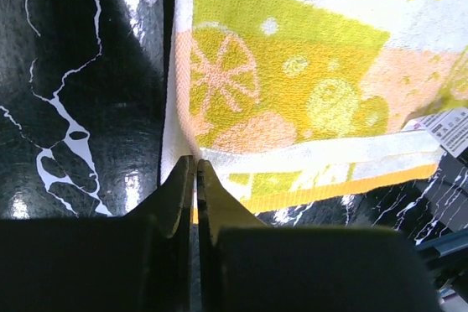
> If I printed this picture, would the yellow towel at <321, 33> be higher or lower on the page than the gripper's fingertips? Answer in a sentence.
In the picture, the yellow towel at <321, 33> appears higher than the gripper's fingertips.
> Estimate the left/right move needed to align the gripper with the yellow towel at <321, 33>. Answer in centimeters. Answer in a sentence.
Centering the tool tip on the yellow towel at <321, 33> calls for a sideways translation of 5.9 centimeters to the right.
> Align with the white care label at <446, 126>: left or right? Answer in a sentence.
From the hand's current position, the white care label at <446, 126> is to the right.
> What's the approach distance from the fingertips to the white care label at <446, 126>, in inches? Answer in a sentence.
The along-axis distance from the fingertips to the white care label at <446, 126> works out to 2.5 inches.
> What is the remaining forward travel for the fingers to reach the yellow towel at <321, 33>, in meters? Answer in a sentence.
Depth-wise, along the approach, the yellow towel at <321, 33> lies in front of the fingers by 0.051 meters.
